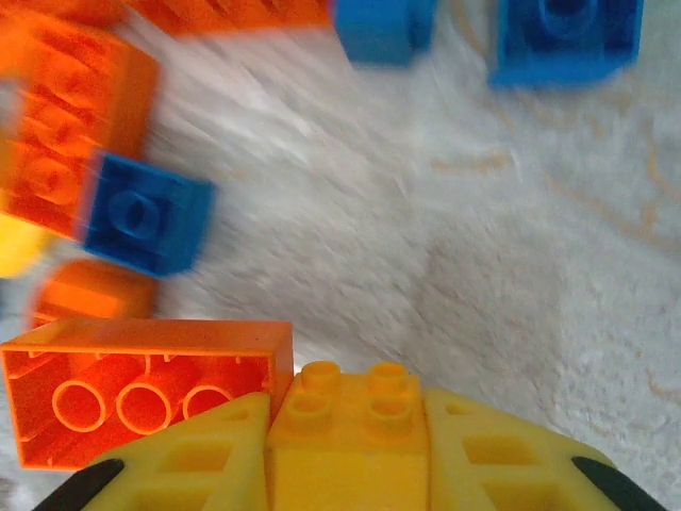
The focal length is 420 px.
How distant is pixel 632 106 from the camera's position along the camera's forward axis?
119mm

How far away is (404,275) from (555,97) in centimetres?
7.0

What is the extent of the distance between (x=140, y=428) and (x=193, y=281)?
68 millimetres

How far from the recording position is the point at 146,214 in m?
0.129

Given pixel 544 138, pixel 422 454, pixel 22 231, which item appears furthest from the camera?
pixel 22 231

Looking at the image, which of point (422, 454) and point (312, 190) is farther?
point (312, 190)

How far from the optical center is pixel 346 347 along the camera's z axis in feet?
0.463

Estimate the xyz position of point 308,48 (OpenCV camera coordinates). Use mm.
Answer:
(-11, -67, 134)

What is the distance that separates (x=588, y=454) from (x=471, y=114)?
98 mm

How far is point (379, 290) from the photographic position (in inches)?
5.40

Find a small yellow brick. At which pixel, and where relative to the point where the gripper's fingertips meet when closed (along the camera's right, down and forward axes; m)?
(346, 421), offset (0.000, -0.005, -0.017)

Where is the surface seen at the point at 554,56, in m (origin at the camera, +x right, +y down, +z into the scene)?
(0.053, -0.050, 0.102)

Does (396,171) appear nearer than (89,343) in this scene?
No

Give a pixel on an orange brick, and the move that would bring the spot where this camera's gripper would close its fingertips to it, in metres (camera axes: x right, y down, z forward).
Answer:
[138,389], offset (-0.046, -0.006, -0.002)

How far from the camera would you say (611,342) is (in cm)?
12.5

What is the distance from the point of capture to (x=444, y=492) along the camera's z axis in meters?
0.060

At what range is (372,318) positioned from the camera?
13.8cm

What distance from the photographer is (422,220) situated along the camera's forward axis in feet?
0.435

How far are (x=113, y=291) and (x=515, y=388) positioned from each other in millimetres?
135
